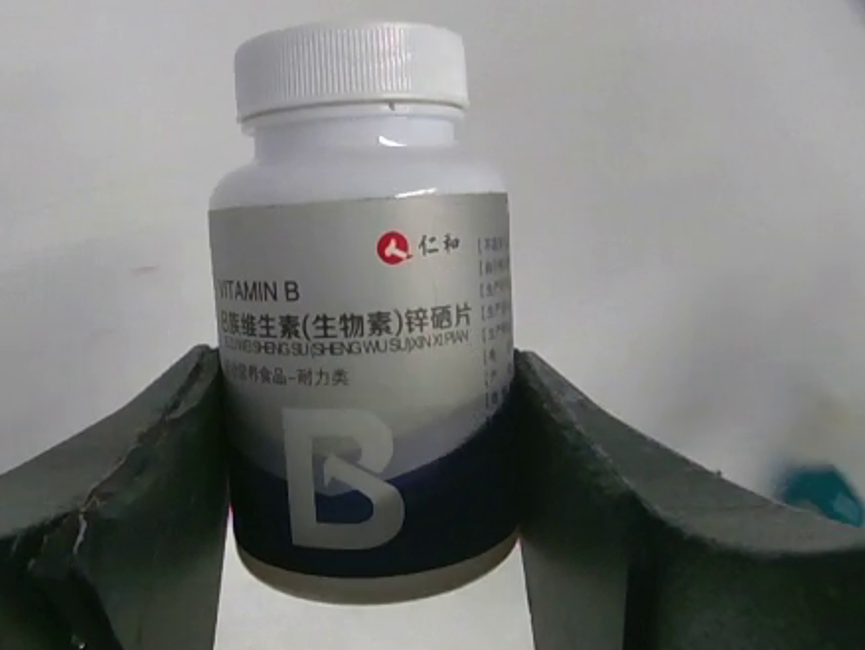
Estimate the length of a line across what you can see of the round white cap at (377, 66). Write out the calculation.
Real size ≈ 3.6 cm
Edge pixels: (235, 75), (465, 61)
Apparent size = √((465 - 235)² + (75 - 61)²) = 230 px
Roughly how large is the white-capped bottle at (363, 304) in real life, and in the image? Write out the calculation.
Real size ≈ 8.5 cm
Edge pixels: (347, 22), (381, 602)
Apparent size = √((381 - 347)² + (602 - 22)²) = 581 px
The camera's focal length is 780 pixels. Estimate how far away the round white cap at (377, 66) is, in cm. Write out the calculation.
Depth = focal length · real size / apparent size = 780 · 3.6 / 230 = 12.2 cm
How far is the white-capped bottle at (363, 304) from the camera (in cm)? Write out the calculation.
Depth = focal length · real size / apparent size = 780 · 8.5 / 581 = 11.4 cm
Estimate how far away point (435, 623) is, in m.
0.293
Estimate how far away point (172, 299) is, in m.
0.287
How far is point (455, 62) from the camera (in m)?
0.121
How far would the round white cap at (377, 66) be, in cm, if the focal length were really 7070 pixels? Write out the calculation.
Depth = focal length · real size / apparent size = 7070 · 3.6 / 230 = 110.7 cm
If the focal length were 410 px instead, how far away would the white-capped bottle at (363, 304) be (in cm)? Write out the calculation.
Depth = focal length · real size / apparent size = 410 · 8.5 / 581 = 6.0 cm
